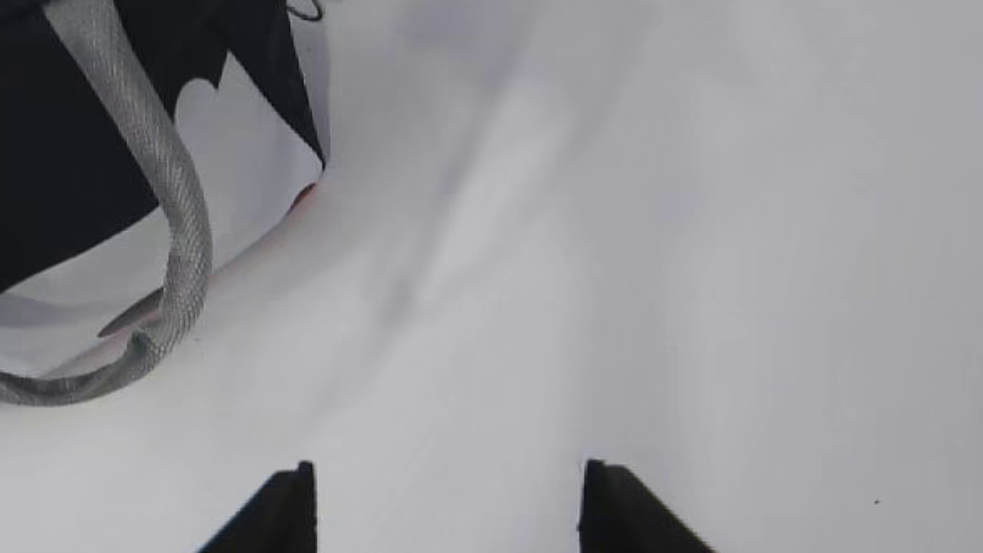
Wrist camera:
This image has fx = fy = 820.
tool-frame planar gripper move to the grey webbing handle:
4.1 inches left, 2.4 inches up
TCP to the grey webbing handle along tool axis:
6.6 inches
